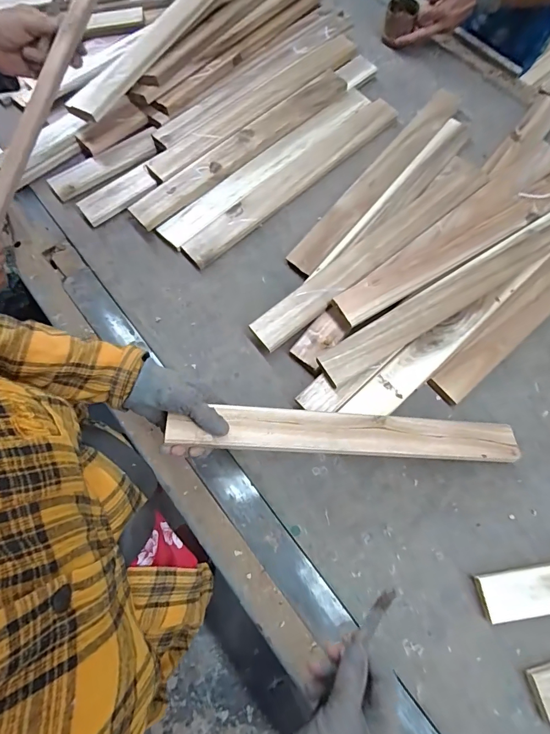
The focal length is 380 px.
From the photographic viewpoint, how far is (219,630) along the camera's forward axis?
109.6cm

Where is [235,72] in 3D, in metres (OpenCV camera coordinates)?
(-0.073, -0.548, 0.715)

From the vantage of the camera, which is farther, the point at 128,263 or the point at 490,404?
the point at 128,263

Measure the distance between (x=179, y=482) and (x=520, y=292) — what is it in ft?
1.848

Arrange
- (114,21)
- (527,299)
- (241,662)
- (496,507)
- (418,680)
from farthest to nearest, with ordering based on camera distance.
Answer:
(241,662) > (114,21) > (527,299) > (496,507) > (418,680)

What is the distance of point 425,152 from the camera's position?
67.2 cm

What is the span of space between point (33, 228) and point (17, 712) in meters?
0.691

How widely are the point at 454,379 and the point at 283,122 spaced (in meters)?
0.520

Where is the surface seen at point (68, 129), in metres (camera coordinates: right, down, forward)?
(-0.361, -0.415, 0.671)

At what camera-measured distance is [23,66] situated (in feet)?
1.718

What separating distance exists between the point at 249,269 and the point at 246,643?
3.480 feet

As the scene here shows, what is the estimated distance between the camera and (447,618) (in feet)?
1.517

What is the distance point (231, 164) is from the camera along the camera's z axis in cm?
64.0

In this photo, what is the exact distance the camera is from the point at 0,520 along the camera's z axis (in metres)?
0.169

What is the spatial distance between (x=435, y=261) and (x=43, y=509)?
56.4cm

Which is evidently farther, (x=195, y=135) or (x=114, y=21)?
(x=114, y=21)

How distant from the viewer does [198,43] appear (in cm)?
69.2

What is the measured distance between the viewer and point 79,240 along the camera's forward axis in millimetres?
627

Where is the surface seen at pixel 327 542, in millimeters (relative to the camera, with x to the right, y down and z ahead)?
(67, 223, 489)

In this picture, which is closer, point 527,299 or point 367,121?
point 527,299

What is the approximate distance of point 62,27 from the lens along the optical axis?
0.476 m

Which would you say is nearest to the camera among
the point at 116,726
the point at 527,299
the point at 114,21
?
the point at 116,726

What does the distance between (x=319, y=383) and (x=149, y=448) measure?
25.1 centimetres
